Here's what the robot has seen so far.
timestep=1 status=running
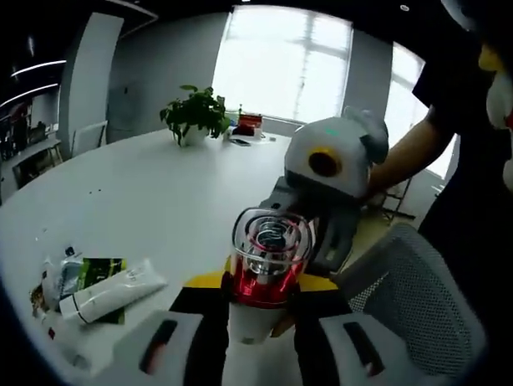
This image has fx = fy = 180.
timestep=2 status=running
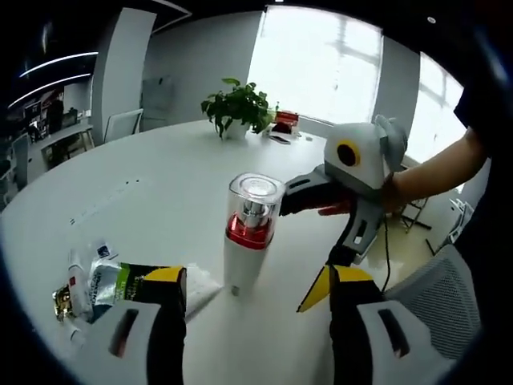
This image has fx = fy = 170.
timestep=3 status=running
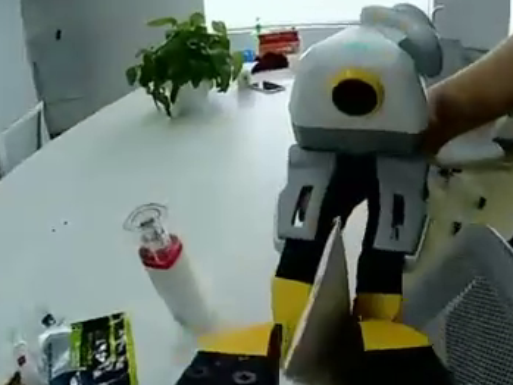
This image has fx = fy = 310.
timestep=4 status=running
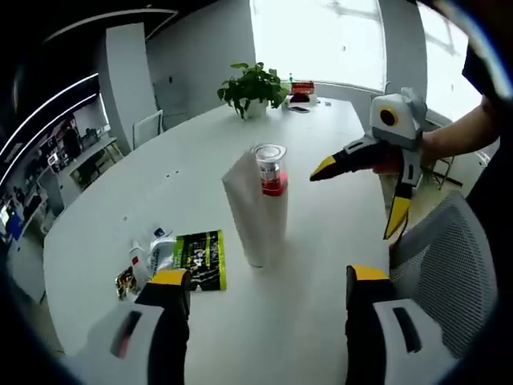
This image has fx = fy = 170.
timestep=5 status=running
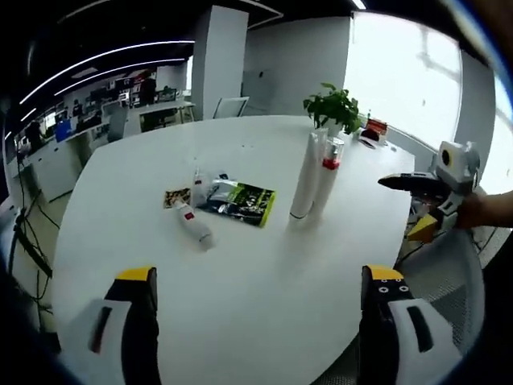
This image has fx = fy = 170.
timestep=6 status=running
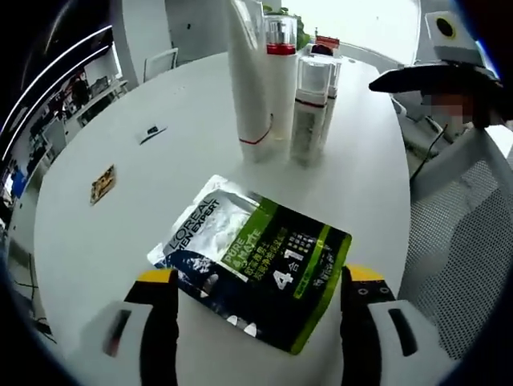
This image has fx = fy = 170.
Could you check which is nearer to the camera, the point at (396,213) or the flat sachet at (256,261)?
flat sachet at (256,261)
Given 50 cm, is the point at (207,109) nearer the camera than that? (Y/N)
Y
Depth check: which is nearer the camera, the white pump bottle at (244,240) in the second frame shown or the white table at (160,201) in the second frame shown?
white pump bottle
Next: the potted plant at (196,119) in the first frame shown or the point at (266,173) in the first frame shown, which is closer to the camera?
point at (266,173) in the first frame shown
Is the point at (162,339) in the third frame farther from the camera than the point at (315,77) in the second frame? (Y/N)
N
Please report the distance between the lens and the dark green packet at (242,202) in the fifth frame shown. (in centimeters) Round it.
36
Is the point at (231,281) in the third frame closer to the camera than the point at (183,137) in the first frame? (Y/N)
Y
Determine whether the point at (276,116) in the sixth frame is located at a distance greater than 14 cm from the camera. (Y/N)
Y
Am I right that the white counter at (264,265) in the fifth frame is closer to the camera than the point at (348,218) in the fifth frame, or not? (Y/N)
Y
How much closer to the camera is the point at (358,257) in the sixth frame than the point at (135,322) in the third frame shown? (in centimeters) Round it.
23
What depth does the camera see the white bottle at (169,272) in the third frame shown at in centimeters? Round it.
28
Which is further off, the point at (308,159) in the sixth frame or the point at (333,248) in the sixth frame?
point at (308,159) in the sixth frame
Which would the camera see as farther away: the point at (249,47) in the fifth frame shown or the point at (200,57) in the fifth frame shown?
point at (249,47) in the fifth frame shown
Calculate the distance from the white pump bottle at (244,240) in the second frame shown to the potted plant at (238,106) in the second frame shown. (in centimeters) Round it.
77
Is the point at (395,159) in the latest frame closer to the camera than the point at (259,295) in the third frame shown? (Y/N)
Y
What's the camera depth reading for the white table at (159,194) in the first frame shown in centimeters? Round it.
42
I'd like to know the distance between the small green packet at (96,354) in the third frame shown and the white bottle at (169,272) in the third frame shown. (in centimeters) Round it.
18
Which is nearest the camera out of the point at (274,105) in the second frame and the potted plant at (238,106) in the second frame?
potted plant at (238,106) in the second frame
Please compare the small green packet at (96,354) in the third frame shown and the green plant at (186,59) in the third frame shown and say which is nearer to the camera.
small green packet
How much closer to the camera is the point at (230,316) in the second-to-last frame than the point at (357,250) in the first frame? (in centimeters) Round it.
127
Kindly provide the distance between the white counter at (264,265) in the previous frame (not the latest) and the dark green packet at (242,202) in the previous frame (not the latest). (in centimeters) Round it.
15
